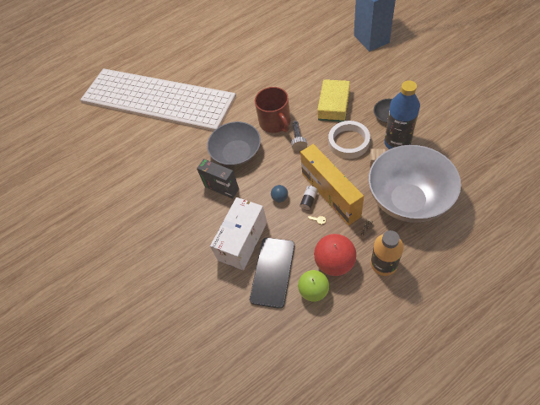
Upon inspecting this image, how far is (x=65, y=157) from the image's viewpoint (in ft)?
3.804

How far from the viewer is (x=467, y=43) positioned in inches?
47.28

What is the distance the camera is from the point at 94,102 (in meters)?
1.234

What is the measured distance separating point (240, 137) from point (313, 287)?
452 mm

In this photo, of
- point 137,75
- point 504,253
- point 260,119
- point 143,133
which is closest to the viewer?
point 504,253

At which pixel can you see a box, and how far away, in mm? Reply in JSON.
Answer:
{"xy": [239, 233], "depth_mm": 897}

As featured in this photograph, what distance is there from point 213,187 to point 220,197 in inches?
1.07

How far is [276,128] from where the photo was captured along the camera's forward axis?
3.627ft

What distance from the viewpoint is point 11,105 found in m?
1.290

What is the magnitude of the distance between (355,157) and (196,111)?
43.6 centimetres

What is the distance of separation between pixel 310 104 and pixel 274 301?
1.765 feet

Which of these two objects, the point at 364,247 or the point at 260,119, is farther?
the point at 260,119

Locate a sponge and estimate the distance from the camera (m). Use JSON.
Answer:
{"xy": [333, 100], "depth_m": 1.098}

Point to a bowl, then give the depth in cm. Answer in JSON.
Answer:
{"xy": [234, 143], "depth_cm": 111.1}

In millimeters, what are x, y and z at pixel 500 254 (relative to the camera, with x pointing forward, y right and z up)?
(890, 461, -104)

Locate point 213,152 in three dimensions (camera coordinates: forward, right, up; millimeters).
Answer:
(1078, -140, 123)

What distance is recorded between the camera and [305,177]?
3.389ft

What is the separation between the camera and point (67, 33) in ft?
4.719

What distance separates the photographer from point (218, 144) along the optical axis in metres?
1.101

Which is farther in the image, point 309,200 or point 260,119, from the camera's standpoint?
point 260,119
